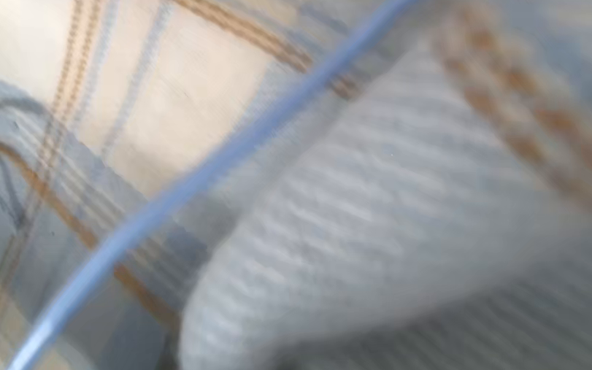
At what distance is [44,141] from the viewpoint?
0.17 m

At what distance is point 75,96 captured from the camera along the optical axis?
5.94 inches

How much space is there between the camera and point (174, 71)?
0.14 meters

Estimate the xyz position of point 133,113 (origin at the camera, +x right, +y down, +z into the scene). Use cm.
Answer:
(-5.1, -2.1, 14.6)

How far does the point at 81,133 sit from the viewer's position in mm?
157

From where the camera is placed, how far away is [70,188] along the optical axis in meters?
0.17

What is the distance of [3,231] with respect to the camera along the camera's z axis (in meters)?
0.20

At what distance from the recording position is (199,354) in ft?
0.28

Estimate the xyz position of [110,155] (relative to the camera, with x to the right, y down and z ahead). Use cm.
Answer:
(-6.1, -0.9, 15.5)

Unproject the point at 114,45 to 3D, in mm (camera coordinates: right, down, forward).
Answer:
(-55, -39, 138)

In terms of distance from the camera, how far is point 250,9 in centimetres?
12.5

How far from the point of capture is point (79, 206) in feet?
0.56
